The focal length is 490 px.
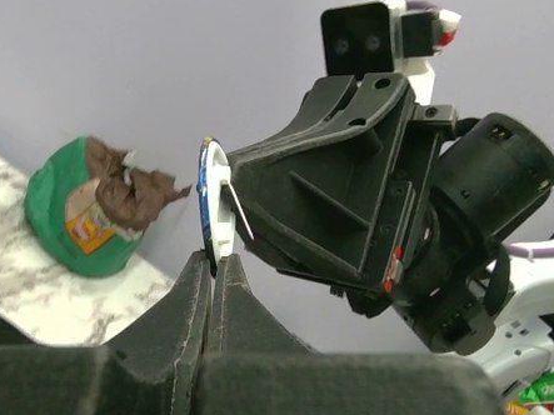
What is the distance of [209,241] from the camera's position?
13.7 cm

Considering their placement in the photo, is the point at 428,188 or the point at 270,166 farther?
the point at 428,188

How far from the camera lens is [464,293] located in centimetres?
32.0

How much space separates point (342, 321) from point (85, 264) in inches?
16.21

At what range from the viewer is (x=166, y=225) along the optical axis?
0.775 m

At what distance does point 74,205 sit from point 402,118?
47.5 centimetres

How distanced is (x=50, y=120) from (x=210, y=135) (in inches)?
10.39

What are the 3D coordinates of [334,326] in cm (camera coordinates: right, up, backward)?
(9.2, -19.3, -80.2)

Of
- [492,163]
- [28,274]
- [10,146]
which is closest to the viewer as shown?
[492,163]

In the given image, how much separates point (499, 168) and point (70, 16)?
2.143ft

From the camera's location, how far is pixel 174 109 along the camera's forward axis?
72.0 cm

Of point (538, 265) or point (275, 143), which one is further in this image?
point (538, 265)

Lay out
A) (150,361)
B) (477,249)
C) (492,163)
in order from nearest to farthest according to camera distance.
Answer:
(150,361)
(492,163)
(477,249)

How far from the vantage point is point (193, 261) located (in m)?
0.136

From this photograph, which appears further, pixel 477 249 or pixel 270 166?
pixel 477 249

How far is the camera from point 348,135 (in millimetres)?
200

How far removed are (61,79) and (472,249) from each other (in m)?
0.655

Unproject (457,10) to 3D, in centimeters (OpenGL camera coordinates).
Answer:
(22.7, 25.0, -63.4)

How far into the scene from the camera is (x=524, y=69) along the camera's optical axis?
645 mm

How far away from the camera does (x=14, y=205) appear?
0.652 m

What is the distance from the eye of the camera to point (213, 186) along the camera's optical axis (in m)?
0.146

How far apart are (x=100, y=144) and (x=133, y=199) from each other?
0.112 meters

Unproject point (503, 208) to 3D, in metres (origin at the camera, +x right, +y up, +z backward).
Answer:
(0.131, 0.000, -0.294)
